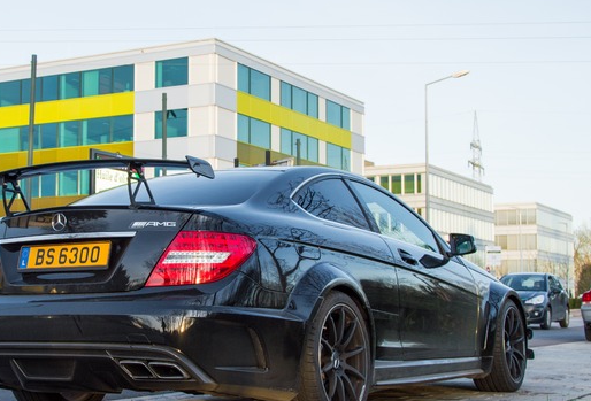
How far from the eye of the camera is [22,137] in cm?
5393

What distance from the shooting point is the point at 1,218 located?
511 cm

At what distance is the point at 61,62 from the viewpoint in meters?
52.4

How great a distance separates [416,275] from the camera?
6222mm

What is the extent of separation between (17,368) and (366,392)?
189 centimetres

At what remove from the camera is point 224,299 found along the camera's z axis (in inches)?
174

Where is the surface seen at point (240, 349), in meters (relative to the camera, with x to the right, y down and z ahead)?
(-0.26, 0.70, 4.47)

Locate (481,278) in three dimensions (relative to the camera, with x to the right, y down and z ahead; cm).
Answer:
(142, 60, 738)

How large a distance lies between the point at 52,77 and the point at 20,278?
165 feet

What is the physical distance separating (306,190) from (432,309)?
4.63 ft

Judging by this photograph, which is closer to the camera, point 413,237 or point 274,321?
point 274,321

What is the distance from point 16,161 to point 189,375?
51875 mm

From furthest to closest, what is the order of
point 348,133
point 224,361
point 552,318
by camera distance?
point 348,133, point 552,318, point 224,361

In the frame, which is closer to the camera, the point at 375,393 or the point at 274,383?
the point at 274,383

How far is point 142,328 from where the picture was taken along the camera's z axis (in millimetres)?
4341

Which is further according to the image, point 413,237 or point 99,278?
point 413,237

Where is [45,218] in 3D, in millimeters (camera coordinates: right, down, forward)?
(-1267, 93, 4829)

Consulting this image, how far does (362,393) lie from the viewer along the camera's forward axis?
5271 millimetres

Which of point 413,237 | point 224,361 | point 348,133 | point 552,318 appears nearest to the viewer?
point 224,361

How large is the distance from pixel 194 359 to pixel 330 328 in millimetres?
981

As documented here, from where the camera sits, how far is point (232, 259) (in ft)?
14.8

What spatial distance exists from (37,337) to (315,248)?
149 cm

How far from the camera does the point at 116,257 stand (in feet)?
15.0
